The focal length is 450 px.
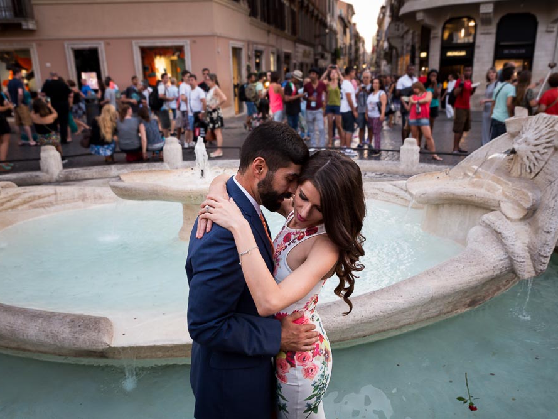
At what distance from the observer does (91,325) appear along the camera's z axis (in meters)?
2.69

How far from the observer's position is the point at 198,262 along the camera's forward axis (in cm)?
137

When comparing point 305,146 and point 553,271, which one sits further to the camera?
point 553,271

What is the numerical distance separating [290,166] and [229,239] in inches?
13.4

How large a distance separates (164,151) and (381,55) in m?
72.2

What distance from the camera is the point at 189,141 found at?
35.7 feet

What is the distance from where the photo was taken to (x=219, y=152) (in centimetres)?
941

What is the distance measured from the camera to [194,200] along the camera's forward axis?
4499mm

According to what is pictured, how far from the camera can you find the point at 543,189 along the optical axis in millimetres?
3780

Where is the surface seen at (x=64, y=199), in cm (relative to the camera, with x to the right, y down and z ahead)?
(-295, -14, 619)

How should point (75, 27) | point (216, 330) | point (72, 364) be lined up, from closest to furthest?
point (216, 330) < point (72, 364) < point (75, 27)

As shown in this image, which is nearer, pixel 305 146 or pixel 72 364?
pixel 305 146

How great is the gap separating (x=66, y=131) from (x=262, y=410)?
12.5 meters

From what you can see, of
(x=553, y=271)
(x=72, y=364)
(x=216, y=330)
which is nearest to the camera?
(x=216, y=330)

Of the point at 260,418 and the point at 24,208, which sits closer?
the point at 260,418

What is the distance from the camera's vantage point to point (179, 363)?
113 inches

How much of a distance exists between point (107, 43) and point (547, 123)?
16.7 metres

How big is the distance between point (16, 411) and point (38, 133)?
7.86m

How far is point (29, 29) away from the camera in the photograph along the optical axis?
17.1 metres

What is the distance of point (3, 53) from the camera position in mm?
17836

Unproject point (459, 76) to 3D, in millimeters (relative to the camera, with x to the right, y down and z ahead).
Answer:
(8104, -5986, 19933)

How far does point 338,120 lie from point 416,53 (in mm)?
18971

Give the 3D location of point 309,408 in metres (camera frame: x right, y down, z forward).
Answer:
(0.11, 0.72, 1.61)
